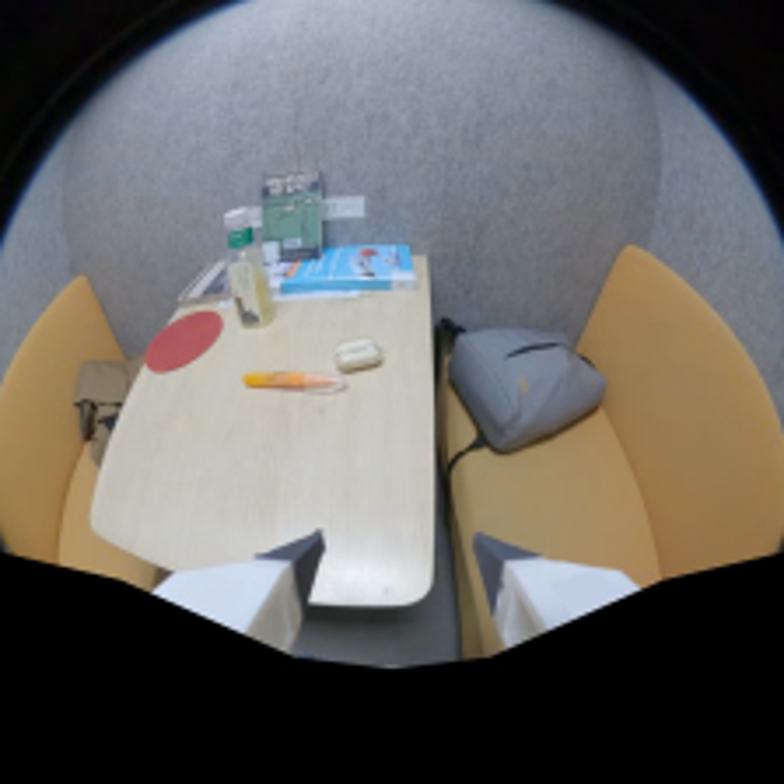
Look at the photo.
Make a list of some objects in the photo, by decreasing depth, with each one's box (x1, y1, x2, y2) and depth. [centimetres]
- gray backpack: [441, 318, 606, 469]; 57.7 cm
- blue book: [280, 245, 416, 294]; 56.9 cm
- green box: [262, 172, 322, 262]; 53.1 cm
- red round mat: [144, 312, 224, 374]; 44.7 cm
- clear plastic bottle: [224, 206, 276, 329]; 40.4 cm
- orange marker: [242, 371, 346, 392]; 36.8 cm

